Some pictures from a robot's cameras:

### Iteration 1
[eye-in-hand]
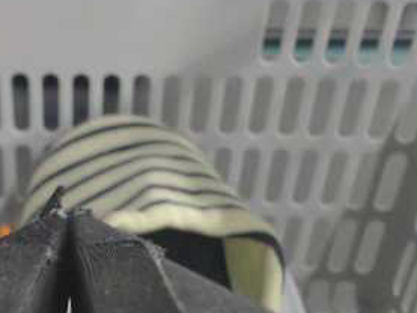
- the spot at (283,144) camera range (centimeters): 53.3
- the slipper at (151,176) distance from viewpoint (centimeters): 43.3
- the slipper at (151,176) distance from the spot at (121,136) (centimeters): 5.5

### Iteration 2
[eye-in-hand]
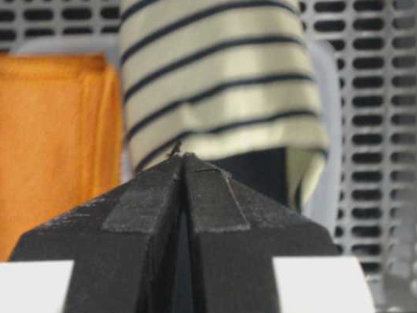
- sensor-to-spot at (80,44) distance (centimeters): 29.3
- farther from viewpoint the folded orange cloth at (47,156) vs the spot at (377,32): spot at (377,32)
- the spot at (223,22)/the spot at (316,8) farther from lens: spot at (316,8)
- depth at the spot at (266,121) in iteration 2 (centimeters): 23.8
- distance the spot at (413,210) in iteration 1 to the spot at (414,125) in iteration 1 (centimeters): 4.7
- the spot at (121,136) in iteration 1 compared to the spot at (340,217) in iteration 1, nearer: spot at (121,136) in iteration 1
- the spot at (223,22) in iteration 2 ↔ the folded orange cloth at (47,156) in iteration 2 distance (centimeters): 12.6
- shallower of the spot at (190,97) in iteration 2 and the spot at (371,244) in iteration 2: spot at (190,97) in iteration 2
